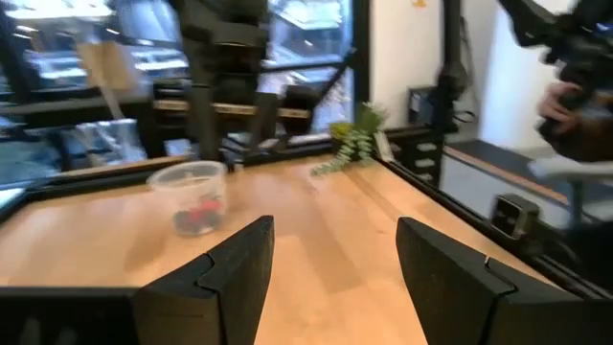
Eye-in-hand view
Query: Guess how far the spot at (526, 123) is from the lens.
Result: 246.3 centimeters.
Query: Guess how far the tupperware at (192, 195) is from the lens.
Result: 43.1 centimeters.
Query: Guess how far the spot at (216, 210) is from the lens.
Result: 46.5 centimeters.
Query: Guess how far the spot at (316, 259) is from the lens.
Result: 38.9 centimeters.
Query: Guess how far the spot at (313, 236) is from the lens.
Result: 43.8 centimeters.
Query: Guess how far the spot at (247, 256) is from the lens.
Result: 7.4 centimeters.
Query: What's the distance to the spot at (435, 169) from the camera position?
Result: 81.3 centimeters.
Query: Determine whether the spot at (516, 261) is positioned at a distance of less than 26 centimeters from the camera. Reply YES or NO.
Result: NO.
